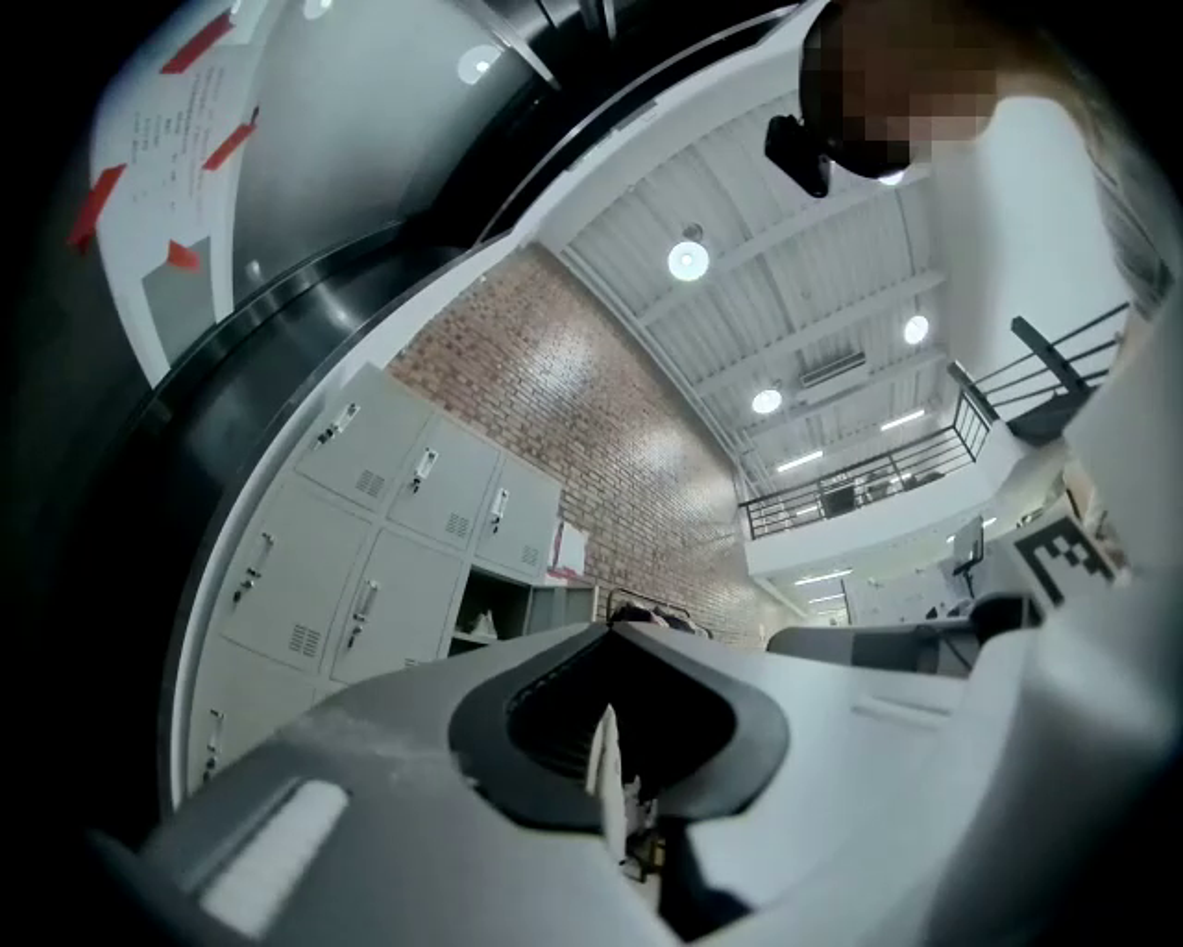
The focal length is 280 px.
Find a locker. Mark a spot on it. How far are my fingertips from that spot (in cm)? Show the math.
Where the fingertips would meet: pixel (614, 604), depth ≈ 11.0 cm
Locker: pixel (453, 468), depth ≈ 87.8 cm
Forward = object depth − fingertip depth = 87.8 − 11.0 = 76.8 cm
Right of the fingertips ≈ -48.2 cm
Down from the fingertips ≈ -8.0 cm
Straight-line distance = √(forward² + right² + down²) = √(76.8² + (-48.2)² + (-8.0)²) = 91.0 cm
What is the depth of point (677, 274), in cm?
289.1
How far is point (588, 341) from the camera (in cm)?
275.6
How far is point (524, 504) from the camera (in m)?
1.041
